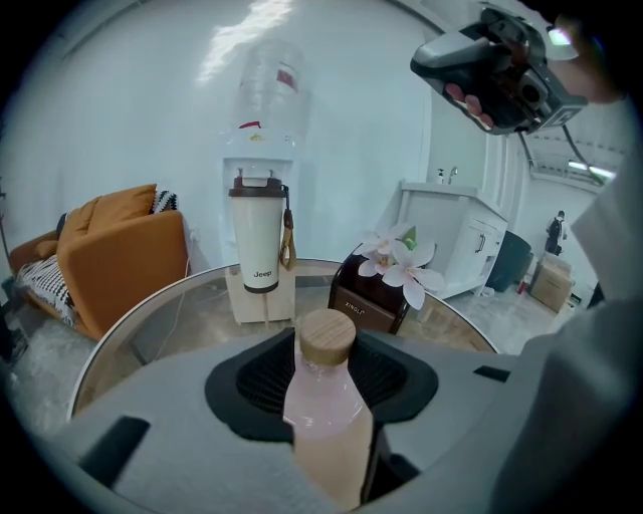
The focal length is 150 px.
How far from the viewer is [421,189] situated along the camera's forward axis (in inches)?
30.48

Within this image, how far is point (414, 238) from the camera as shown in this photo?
175mm

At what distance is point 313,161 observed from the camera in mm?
753

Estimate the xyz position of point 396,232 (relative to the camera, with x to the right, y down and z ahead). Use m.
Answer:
(0.088, -0.026, 0.166)

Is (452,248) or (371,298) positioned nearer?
(371,298)

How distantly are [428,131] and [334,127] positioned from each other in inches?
30.23

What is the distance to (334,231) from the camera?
94.4cm

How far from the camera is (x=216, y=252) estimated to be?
2.679ft

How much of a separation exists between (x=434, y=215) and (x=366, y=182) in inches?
17.75

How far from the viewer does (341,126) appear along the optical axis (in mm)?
703

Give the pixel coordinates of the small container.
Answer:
[327, 427]

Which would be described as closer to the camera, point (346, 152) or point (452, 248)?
point (452, 248)

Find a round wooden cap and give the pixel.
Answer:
(329, 336)

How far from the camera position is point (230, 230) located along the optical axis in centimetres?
52.0

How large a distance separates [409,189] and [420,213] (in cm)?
17.8

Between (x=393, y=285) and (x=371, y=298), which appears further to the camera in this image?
(x=371, y=298)

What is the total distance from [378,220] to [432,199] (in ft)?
1.209

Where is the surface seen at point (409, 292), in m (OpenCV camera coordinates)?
(0.087, 0.037, 0.135)

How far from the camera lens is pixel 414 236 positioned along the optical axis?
176 mm
